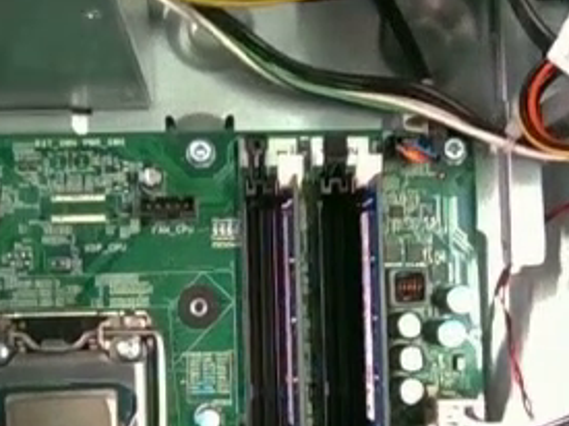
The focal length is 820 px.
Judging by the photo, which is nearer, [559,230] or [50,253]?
[50,253]

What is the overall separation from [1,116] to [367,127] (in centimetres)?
10.6

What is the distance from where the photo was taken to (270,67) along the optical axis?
0.23 m

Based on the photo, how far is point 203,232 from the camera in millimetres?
232

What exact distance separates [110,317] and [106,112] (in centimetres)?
6.0

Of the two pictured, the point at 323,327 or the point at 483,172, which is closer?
the point at 323,327

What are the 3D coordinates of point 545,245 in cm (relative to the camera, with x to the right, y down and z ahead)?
(7.7, 1.0, 24.4)

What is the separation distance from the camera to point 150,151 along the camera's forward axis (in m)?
0.23

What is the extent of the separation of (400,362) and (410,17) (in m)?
0.10

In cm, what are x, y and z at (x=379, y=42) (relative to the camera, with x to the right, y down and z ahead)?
(2.9, -5.1, 25.3)

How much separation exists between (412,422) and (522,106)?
0.09m

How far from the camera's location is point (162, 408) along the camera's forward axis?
0.721 ft

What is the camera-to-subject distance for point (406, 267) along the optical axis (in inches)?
9.21

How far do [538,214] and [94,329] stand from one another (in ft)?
0.44

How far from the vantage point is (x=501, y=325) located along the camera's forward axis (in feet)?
0.81

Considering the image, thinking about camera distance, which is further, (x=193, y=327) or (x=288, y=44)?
(x=288, y=44)

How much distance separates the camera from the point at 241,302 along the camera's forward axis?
23.0 centimetres

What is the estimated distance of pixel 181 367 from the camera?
227mm

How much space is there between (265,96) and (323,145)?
33mm

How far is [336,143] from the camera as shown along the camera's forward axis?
0.22 meters

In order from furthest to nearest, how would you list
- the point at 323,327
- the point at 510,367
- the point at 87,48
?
the point at 510,367
the point at 323,327
the point at 87,48

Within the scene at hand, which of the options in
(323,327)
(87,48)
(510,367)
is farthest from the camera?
(510,367)

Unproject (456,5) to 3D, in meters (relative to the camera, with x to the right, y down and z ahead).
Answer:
(0.052, -0.062, 0.256)
